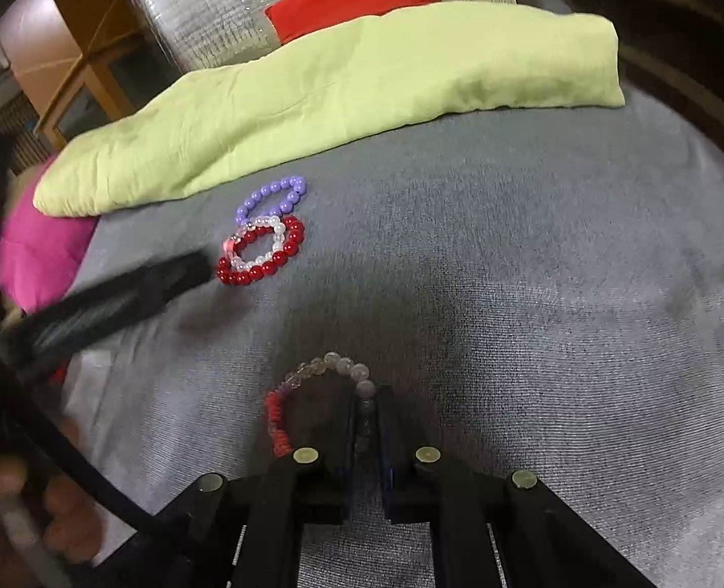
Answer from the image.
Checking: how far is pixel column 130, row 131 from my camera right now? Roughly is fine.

33 centimeters

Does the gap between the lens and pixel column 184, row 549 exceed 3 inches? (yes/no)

no

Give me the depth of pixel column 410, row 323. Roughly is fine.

14 centimeters

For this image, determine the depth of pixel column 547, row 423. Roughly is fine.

10 centimeters

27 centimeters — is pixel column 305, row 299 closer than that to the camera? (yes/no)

yes

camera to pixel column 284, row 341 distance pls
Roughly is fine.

16 centimeters

